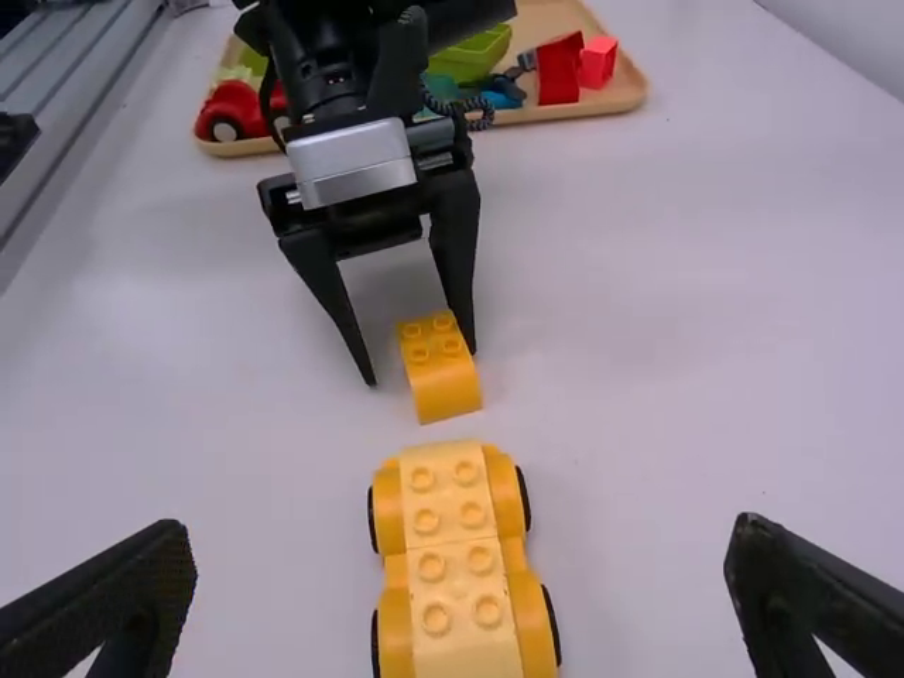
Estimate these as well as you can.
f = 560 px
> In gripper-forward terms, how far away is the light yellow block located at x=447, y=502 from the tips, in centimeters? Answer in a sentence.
The light yellow block located at x=447, y=502 lies ahead of the gripper tips, along the gripper axis, by 8.2 centimeters.
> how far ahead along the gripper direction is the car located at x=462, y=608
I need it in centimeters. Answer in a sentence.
To be level with the car located at x=462, y=608, the gripper must still advance 5.0 centimeters.
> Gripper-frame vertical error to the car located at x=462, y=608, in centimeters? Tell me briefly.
Move 7.7 centimeters down.
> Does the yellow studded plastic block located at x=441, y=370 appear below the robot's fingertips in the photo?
No.
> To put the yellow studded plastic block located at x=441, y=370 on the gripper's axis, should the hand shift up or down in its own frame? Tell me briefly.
Move down.
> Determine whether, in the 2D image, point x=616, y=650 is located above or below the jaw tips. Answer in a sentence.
In the 2D image, point x=616, y=650 is below the jaw tips.
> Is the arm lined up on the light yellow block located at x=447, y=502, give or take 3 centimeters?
No
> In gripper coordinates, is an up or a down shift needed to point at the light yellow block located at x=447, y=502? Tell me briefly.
Move down.
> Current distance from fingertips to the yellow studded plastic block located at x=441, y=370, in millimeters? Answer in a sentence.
The Euclidean distance from the gripper fingertips to the yellow studded plastic block located at x=441, y=370 is 166 millimeters.
